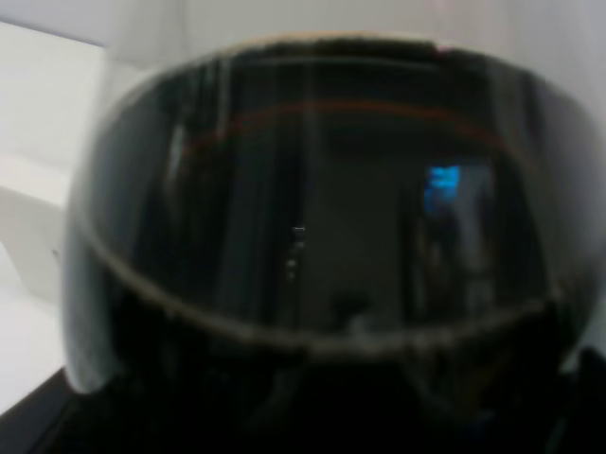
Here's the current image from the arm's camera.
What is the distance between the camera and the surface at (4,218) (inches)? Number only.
9.2
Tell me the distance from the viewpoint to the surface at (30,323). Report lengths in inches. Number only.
10.6
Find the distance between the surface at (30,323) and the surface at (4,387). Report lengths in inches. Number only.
1.3
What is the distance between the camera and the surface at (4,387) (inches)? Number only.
9.6
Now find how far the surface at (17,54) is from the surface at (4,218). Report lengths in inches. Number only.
11.2
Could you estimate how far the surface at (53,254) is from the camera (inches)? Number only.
9.3
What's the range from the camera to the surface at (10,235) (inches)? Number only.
9.4
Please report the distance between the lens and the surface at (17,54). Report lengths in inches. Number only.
18.1
